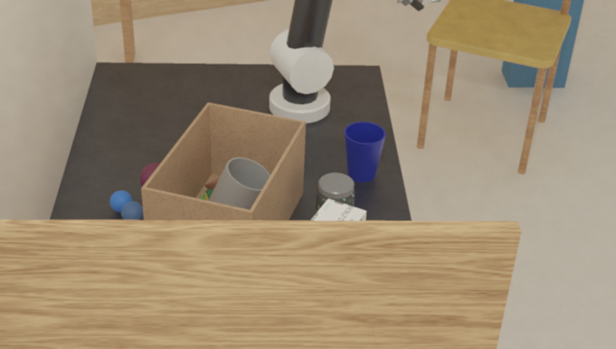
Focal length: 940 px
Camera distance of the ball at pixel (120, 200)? 179 centimetres
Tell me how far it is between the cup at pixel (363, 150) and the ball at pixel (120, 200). 48 centimetres
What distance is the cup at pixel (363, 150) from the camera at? 186 centimetres
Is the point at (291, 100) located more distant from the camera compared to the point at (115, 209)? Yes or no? Yes
